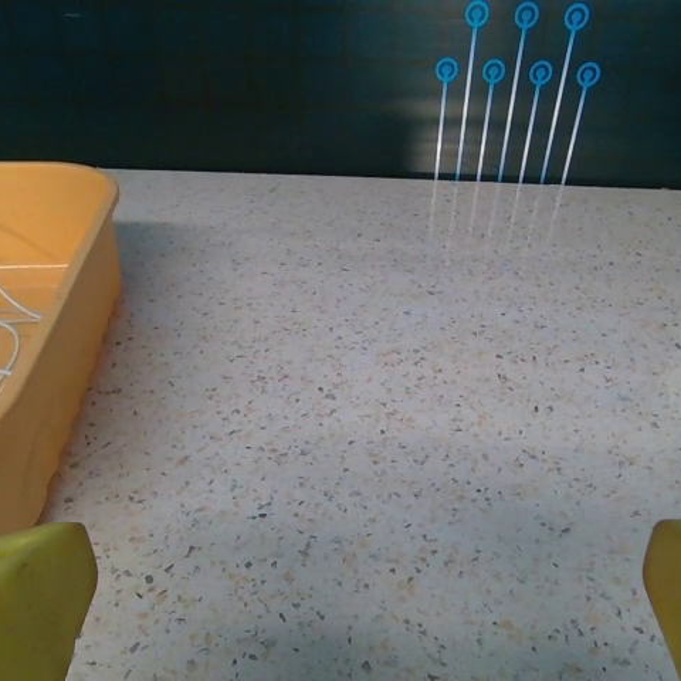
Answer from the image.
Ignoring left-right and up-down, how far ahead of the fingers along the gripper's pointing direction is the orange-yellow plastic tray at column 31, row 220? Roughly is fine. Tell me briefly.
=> Looks like 25cm.
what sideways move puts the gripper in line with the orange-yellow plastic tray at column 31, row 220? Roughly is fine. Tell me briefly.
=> For the orange-yellow plastic tray at column 31, row 220: 19cm left.
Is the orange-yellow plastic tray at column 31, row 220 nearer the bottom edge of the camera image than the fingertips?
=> No.
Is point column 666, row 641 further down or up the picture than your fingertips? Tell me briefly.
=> In the picture, point column 666, row 641 appears further down.
